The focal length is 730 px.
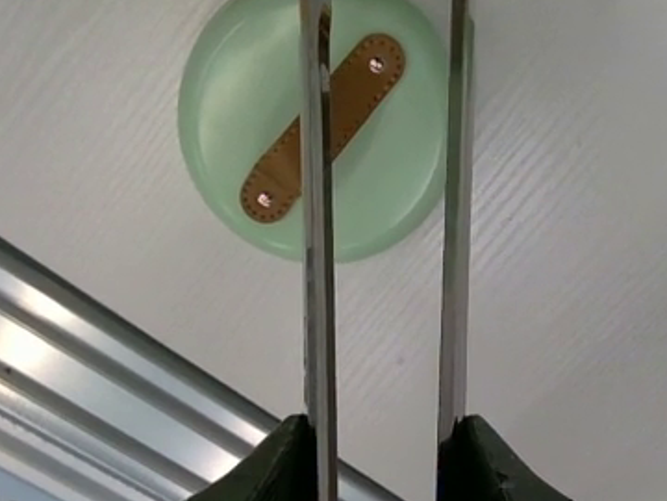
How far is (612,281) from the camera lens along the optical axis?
0.314 m

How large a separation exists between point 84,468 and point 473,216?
216 mm

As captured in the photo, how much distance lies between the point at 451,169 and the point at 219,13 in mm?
101

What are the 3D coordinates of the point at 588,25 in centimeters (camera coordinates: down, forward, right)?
(-8.7, 28.1, 9.9)

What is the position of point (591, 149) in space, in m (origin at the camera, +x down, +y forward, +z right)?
(-0.042, 0.295, 0.107)

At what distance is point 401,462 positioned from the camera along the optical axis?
343 mm

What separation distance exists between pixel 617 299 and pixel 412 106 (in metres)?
0.132

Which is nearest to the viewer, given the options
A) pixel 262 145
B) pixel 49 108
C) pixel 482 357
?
pixel 262 145

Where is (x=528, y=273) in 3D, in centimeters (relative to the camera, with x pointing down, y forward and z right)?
(1.0, 31.3, 8.6)

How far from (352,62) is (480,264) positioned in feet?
0.343

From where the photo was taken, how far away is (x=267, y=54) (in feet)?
0.873

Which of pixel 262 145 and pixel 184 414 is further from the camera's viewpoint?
pixel 184 414

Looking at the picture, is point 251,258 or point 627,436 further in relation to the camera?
point 627,436

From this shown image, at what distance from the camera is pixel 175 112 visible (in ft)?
0.965

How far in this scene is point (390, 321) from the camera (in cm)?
32.1

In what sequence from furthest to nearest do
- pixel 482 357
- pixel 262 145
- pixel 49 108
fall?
pixel 482 357 → pixel 49 108 → pixel 262 145

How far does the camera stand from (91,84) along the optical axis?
291 mm

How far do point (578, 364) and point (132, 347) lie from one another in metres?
0.203

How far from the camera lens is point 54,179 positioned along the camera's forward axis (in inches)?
11.91

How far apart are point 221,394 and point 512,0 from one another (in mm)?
207

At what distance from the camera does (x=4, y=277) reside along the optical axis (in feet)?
1.037

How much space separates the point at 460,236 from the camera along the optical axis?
0.994ft
